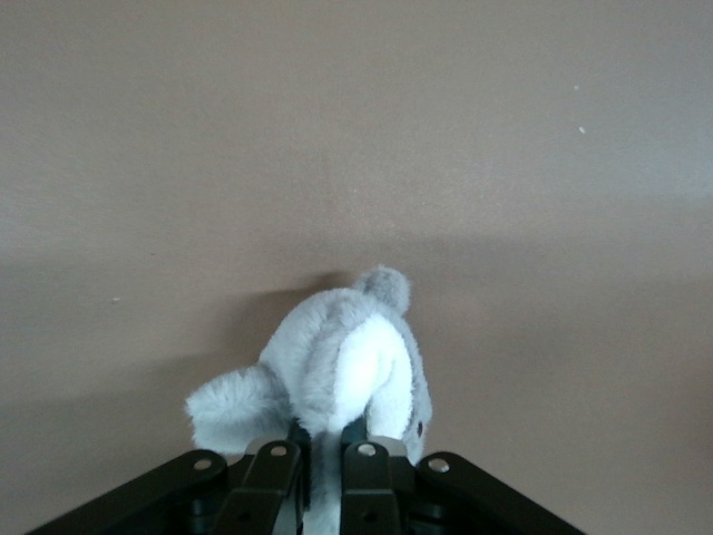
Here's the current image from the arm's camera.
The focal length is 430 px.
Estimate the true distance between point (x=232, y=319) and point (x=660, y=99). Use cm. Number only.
29
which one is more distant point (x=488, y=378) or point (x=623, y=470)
point (x=623, y=470)
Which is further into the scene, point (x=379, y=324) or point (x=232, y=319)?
point (x=232, y=319)
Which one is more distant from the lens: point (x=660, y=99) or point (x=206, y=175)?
point (x=660, y=99)
